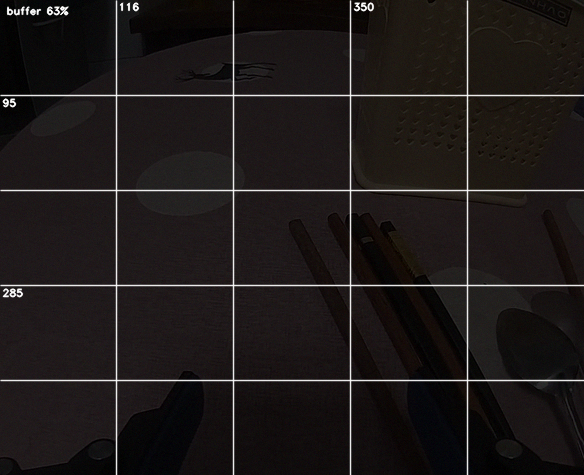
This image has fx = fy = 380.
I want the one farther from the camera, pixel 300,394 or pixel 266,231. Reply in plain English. Pixel 266,231 is the farther one.
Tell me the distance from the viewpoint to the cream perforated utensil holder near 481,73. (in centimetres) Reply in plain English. Estimated at 17.4cm.
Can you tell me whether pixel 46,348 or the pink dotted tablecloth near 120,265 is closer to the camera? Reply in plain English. Pretty sure it's pixel 46,348.
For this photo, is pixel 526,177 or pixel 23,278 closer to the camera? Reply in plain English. Looks like pixel 23,278.
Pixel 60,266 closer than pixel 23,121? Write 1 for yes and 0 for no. 1
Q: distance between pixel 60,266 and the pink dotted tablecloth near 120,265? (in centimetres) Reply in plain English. It comes to 3.9cm.
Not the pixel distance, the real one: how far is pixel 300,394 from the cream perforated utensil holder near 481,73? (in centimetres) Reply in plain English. Roughly 18.7cm.
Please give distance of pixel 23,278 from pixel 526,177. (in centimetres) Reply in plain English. About 32.8cm.
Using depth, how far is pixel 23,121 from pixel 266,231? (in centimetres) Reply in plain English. Roughly 75.9cm in a straight line.
